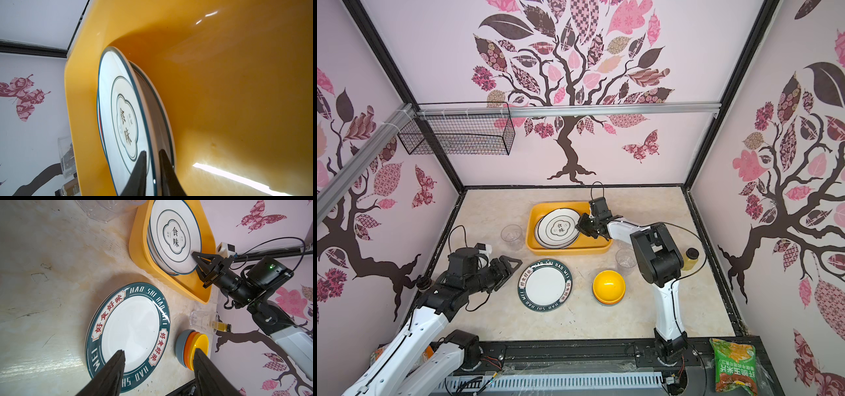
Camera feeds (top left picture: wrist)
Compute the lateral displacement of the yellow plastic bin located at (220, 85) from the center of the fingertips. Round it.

Something like 6 cm to the right.

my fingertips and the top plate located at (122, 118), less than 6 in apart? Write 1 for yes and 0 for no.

1

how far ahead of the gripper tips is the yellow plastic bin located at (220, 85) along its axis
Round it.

Around 2 cm forward.

